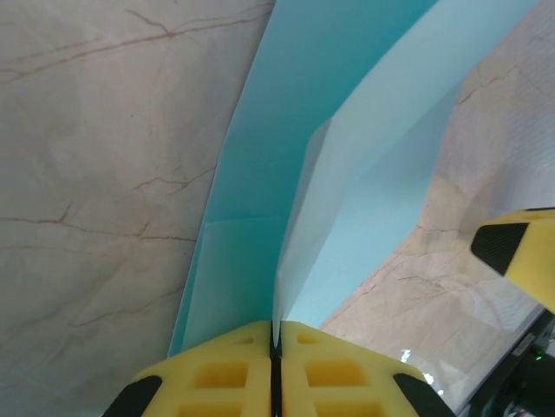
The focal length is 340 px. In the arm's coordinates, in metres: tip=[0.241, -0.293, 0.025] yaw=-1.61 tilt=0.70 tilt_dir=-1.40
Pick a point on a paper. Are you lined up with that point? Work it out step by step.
Paper: pixel (328, 51)
Spot straight below the gripper: (256, 323)
Error right in the image ≈ 0.022 m
Error up in the image ≈ 0.074 m
Image right, in the arm's axes = (cos(yaw), sin(yaw)) = (cos(-1.61), sin(-1.61)) = (-0.039, -0.999)
Image up, in the arm's axes = (-sin(yaw), cos(yaw)) = (0.999, -0.039)
Move = error right × image right + error up × image up = 0.022 × (-0.039, -0.999) + 0.074 × (0.999, -0.039) = (0.073, -0.025) m
New position = tip + move = (0.241, -0.293) + (0.073, -0.025) = (0.314, -0.318) m
Distance to move = √(0.073² + (-0.025)²) = 0.077 m
Lined up (within 0.02 m)? 0.077 ≥ 0.02, so no
